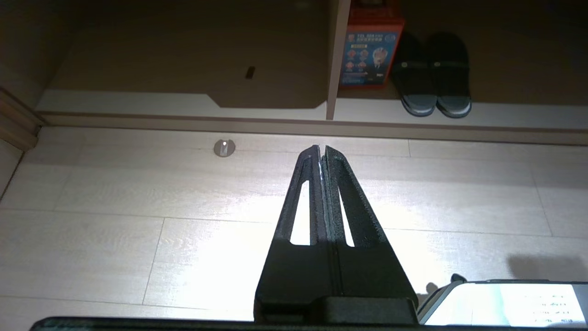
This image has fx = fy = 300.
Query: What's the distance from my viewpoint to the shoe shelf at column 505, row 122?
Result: Around 0.748m
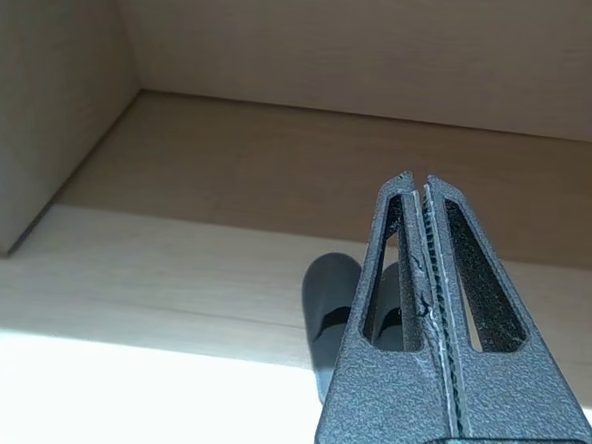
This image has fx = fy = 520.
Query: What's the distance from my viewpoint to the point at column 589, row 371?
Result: Around 0.732m
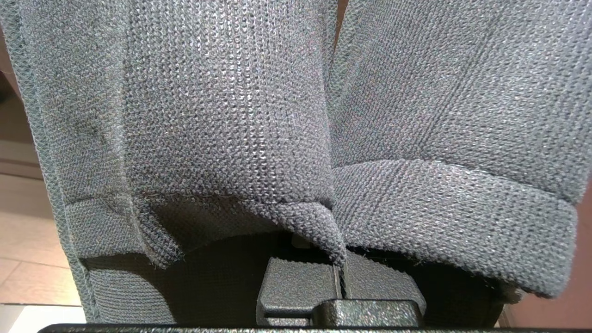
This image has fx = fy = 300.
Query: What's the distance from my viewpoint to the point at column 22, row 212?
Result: Around 0.832m
